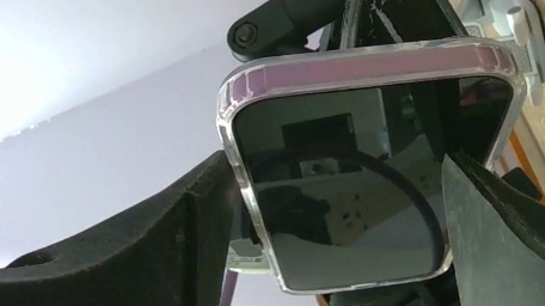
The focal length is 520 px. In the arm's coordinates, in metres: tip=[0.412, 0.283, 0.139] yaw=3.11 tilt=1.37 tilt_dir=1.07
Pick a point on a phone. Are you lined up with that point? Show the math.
Phone: at (342, 121)
Where the gripper would land if lowered vertically: (341, 161)
Gap right in the image ≈ -0.019 m
Gap up in the image ≈ 0.018 m
Image right, in the arm's axes = (cos(yaw), sin(yaw)) = (cos(3.11), sin(3.11)) = (-1.000, 0.032)
Image up, in the arm's axes = (-sin(yaw), cos(yaw)) = (-0.032, -1.000)
Move = gap right · image right + gap up · image up = -0.019 · (-1.000, 0.032) + 0.018 · (-0.032, -1.000) = (0.018, -0.019) m
Goal = tip + move = (0.412, 0.283) + (0.018, -0.019) = (0.430, 0.264) m
Distance to move = √(0.018² + (-0.019)²) = 0.026 m
Lined up (within 0.02 m)? 0.026 ≥ 0.02, so no
